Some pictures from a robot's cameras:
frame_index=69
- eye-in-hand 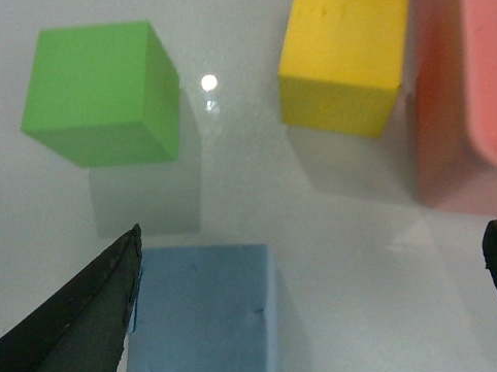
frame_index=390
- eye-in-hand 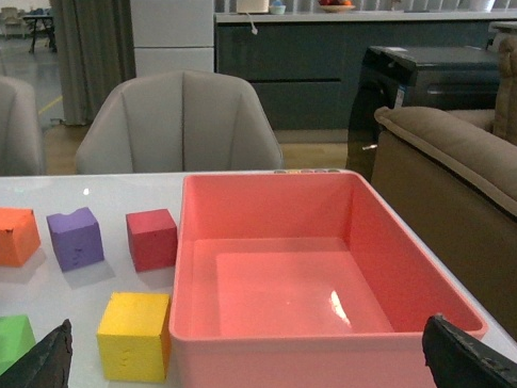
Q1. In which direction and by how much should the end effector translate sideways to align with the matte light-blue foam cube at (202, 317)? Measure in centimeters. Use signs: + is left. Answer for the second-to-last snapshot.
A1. 3.1

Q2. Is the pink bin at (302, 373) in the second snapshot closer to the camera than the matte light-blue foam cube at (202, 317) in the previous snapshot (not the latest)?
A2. no

